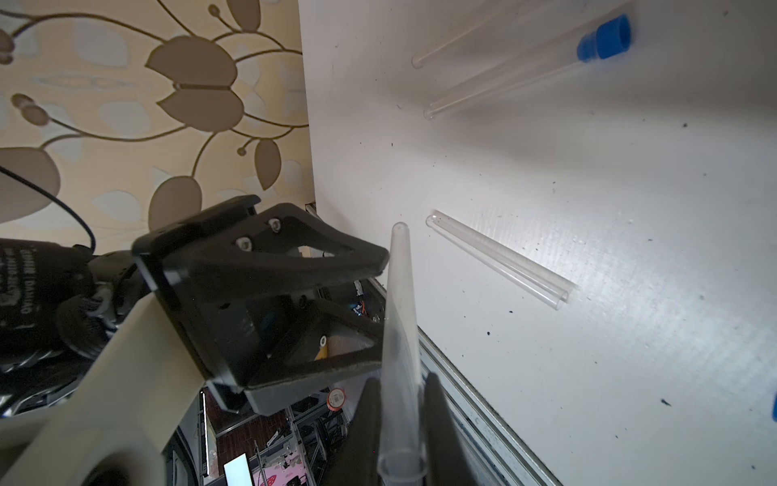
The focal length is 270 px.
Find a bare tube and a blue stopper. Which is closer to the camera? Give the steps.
Bare tube: at (400, 458), depth ≈ 8.1 cm
Blue stopper: at (605, 43), depth ≈ 14.2 cm
Comparison: 8.1 < 14.2
Closer to the camera: bare tube
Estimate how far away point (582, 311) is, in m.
0.186
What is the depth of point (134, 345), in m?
0.113
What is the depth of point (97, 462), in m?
0.088
